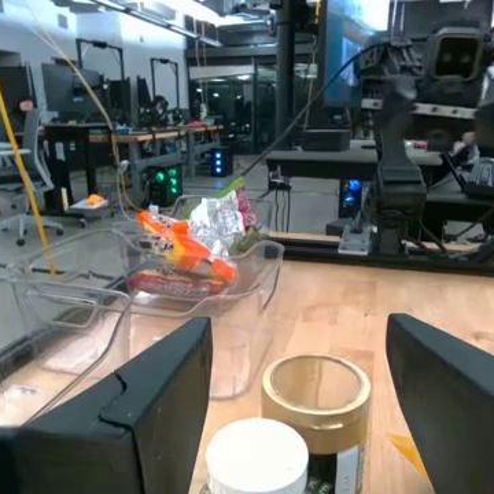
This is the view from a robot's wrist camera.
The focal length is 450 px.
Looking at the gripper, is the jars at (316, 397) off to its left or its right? right
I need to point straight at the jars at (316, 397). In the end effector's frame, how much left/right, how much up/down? 2.4 centimeters right, 10.6 centimeters down
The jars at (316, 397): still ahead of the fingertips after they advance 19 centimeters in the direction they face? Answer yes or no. no
